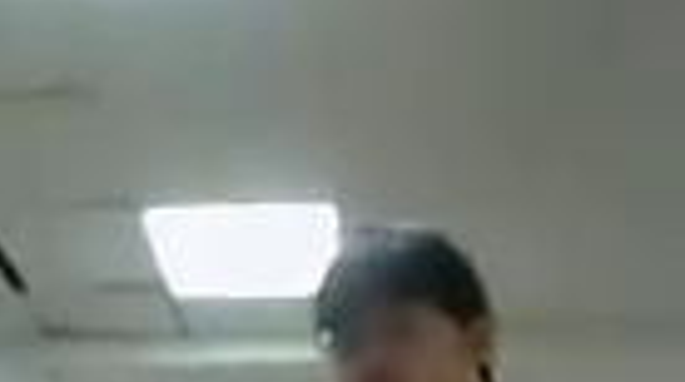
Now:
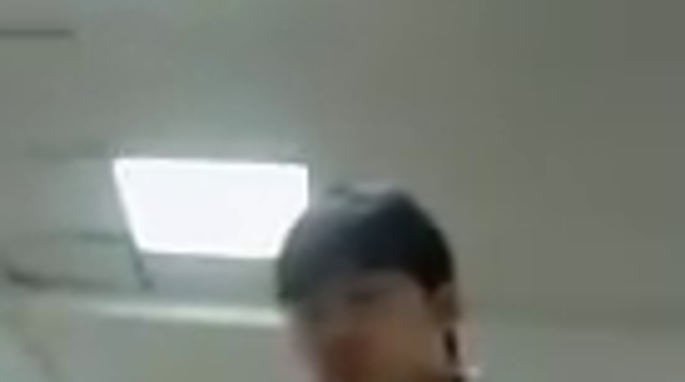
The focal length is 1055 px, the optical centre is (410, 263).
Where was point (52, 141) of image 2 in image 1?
[78, 197]
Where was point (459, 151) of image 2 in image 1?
[476, 180]
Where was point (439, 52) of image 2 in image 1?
[454, 82]
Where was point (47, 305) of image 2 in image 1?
[86, 357]
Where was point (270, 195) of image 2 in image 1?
[301, 238]
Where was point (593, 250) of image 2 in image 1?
[622, 264]
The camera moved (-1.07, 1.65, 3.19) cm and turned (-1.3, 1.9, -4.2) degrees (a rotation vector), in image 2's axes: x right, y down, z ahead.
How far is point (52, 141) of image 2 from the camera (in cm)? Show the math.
Same point in image 1: (78, 197)
Lens distortion: too large to triangulate
Estimated depth ≈ 293.0 cm
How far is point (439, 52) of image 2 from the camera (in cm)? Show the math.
Same point in image 1: (454, 82)
Lens distortion: small
Without the rotation = (454, 82) rotated by (1.3, -1.9, 4.2) degrees = (433, 60)
Shift in y = 60 − 52 = 8 px, too small to triangulate
Estimated depth ≈ 258.0 cm
